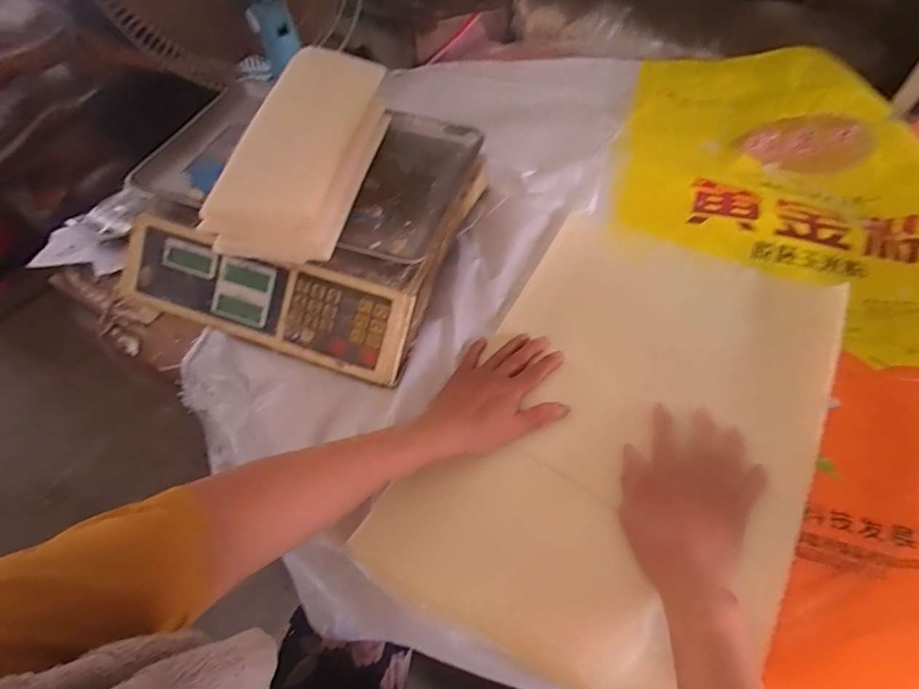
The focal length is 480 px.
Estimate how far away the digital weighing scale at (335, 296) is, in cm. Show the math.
Endpoints: (130, 178), (435, 283)
Real span ≈ 38.0 cm
Span in pixels = √((435 - 130)² + (283 - 178)²) = 323 px
Distance = focal length · real span / span in pixels = 480 · 38.0 / 323 = 56.5 cm
